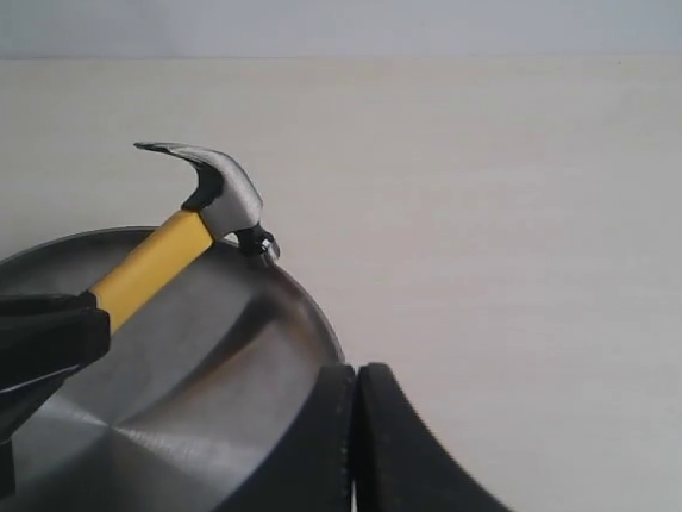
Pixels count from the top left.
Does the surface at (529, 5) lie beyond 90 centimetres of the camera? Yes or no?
no

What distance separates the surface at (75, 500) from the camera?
around 31.0 centimetres

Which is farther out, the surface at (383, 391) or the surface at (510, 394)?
the surface at (510, 394)

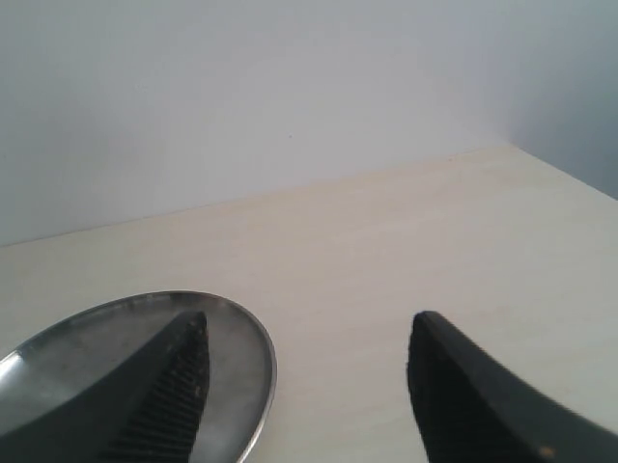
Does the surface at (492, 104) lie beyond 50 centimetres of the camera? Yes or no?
yes

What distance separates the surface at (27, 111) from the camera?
around 61.0 centimetres

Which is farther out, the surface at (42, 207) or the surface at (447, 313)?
the surface at (42, 207)

